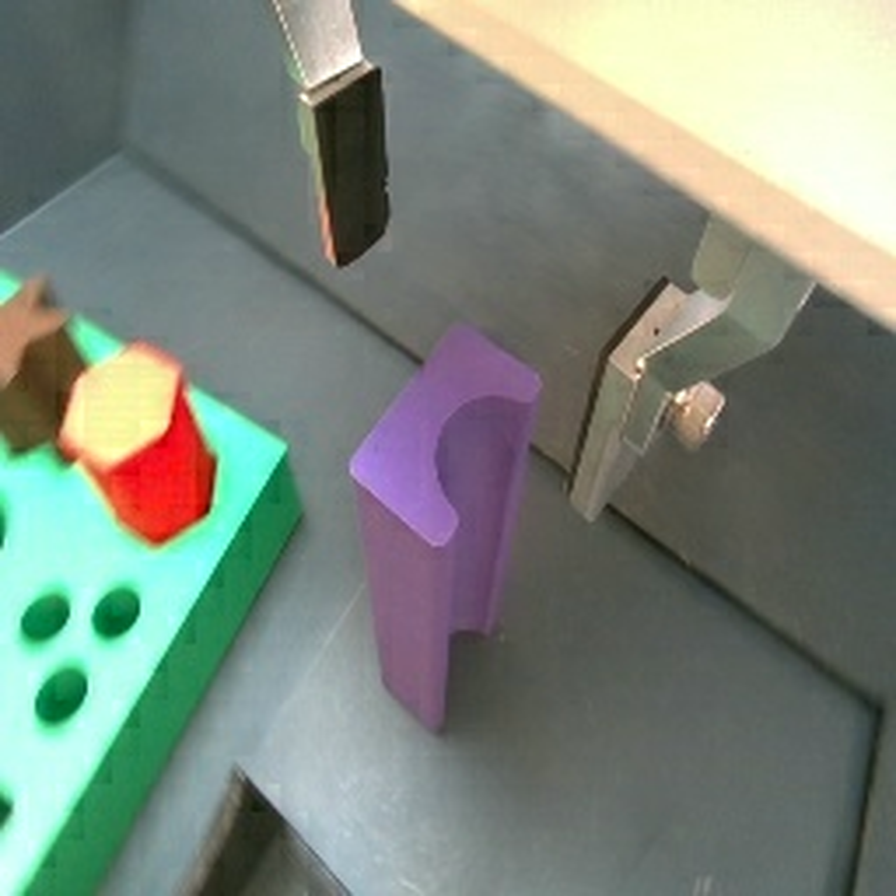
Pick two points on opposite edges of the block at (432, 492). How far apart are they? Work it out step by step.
Real span ≈ 14.6 cm
Endpoints: (395, 694), (464, 326)
Apparent span = √((464 - 395)² + (694 - 326)²) = 374 px
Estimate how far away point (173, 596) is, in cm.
24.9
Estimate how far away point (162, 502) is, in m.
0.249
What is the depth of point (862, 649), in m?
0.275
